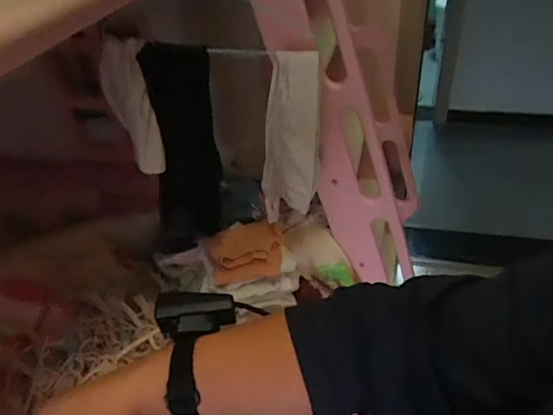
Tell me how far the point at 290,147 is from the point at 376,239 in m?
0.456

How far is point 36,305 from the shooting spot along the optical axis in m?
1.189

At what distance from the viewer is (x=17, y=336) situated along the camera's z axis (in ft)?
3.545

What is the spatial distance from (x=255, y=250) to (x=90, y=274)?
1.686 ft

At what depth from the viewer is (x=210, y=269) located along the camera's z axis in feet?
3.767

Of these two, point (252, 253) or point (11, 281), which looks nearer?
point (252, 253)

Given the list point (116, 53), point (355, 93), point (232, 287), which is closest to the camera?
point (116, 53)

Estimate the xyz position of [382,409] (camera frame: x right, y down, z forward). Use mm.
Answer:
(83, 159, 383)

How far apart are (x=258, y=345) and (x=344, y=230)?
2.876 feet

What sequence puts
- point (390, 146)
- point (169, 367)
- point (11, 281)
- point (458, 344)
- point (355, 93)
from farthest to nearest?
point (390, 146) > point (11, 281) > point (355, 93) > point (169, 367) > point (458, 344)

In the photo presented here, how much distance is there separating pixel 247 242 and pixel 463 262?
1.247m

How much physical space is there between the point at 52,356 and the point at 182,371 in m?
0.769

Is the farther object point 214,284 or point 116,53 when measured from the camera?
point 214,284

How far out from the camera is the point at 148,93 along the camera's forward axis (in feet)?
2.867

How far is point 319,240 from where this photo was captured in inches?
49.46

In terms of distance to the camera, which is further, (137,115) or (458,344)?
(137,115)

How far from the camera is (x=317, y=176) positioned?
113.9 cm

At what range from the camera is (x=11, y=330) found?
108.6 centimetres

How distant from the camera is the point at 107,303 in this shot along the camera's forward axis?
45.84 inches

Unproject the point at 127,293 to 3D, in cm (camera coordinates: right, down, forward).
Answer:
(-37.4, 21.7, 122.6)

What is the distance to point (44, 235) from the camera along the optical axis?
165.2 cm

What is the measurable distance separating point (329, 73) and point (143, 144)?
0.437 m

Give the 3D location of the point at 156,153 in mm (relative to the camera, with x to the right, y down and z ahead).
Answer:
(-231, -103, 932)
